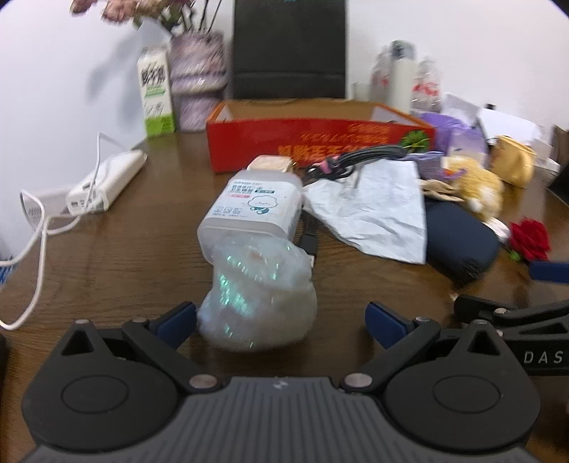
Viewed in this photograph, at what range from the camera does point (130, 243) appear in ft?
0.723

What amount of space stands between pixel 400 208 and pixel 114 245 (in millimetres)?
256

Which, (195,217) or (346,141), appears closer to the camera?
(195,217)

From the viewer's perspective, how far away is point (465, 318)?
0.129m

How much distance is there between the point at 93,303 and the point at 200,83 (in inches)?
19.86

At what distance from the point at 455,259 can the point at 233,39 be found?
1.873 feet

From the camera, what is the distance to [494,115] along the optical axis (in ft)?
1.794

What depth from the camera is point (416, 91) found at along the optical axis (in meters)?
0.557

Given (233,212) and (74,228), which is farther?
(74,228)

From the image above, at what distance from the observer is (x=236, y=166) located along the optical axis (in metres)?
0.331

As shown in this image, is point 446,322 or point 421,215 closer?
point 446,322

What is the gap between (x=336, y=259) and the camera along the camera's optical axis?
201 millimetres

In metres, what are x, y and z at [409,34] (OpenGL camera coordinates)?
(0.342, 0.546, -0.494)

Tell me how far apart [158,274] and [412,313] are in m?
0.185

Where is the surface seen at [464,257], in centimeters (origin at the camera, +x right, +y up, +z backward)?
(13.2, -1.3, -16.0)

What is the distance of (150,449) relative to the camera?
1.32 inches

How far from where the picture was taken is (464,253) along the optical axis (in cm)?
16.2
